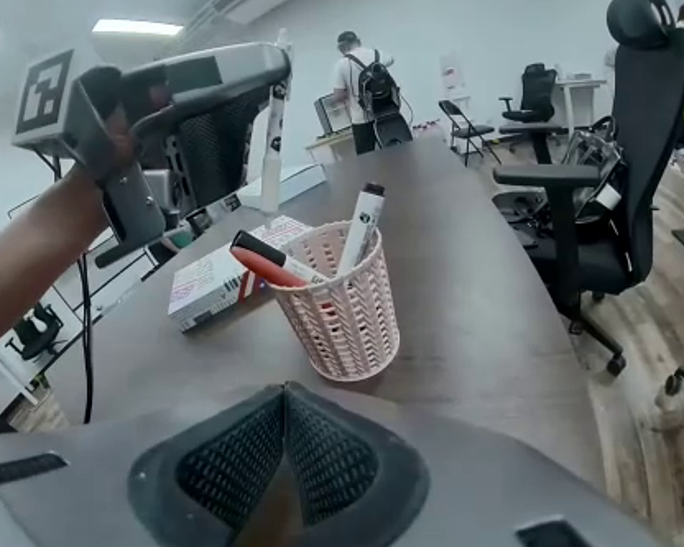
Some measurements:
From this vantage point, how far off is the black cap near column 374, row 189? 6.6 inches
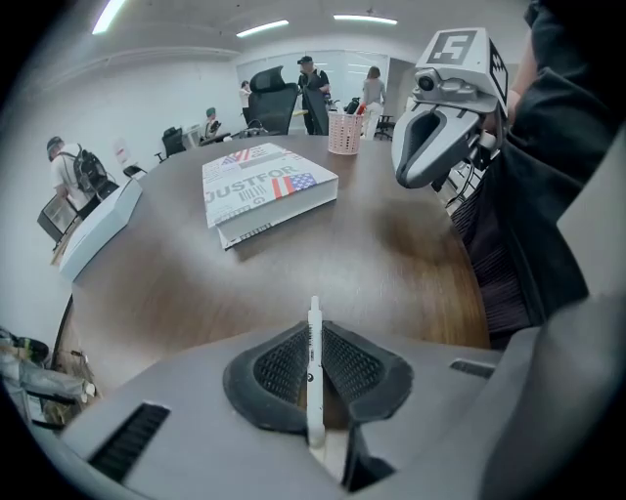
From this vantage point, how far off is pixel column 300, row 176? 7.6 inches
